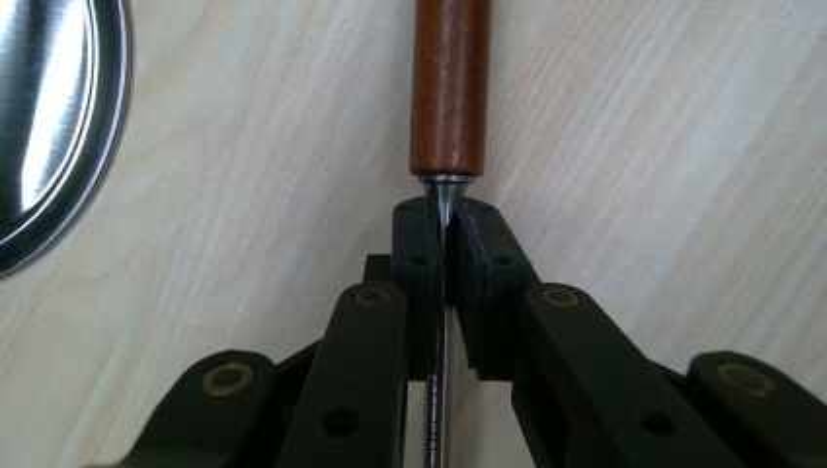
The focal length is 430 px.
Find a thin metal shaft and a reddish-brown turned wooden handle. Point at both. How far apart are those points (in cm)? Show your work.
Thin metal shaft: at (443, 186), depth ~ 9.5 cm
Reddish-brown turned wooden handle: at (449, 110), depth ~ 8.8 cm
Offset across the image ~ 1.5 cm
Depth offset = 9.5 - 8.8 = 0.7 cm
Total distance = sqrt(offset across the image**2 + depth offset**2) = sqrt(1.5**2 + 0.7**2) = 1.7 cm
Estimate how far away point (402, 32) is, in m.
0.111
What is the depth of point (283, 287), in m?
0.119
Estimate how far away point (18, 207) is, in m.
0.123
